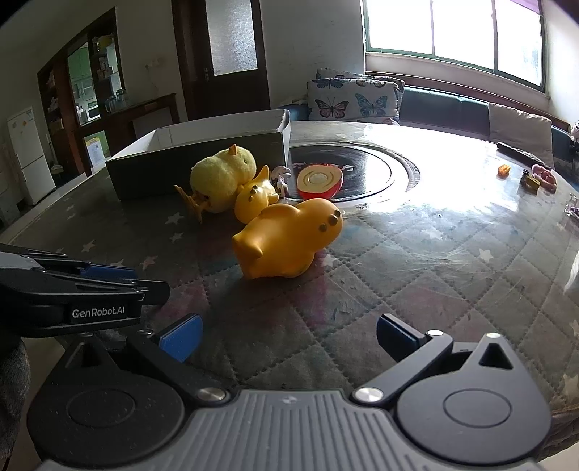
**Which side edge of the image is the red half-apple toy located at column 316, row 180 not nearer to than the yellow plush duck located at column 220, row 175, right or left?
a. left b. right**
a. left

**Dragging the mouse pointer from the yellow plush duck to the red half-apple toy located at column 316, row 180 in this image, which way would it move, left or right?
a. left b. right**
b. right

